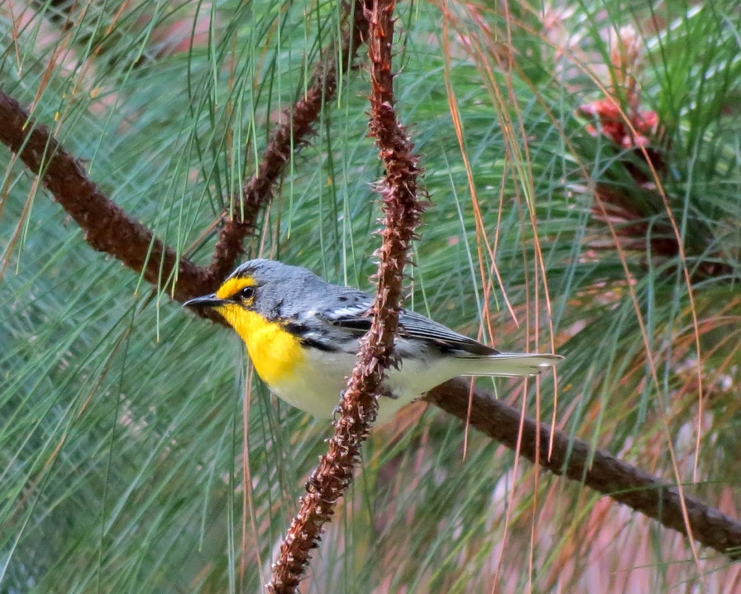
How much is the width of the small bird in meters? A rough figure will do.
~0.04 m
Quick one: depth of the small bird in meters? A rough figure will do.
~0.46 m
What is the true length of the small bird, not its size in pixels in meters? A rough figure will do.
~0.12 m
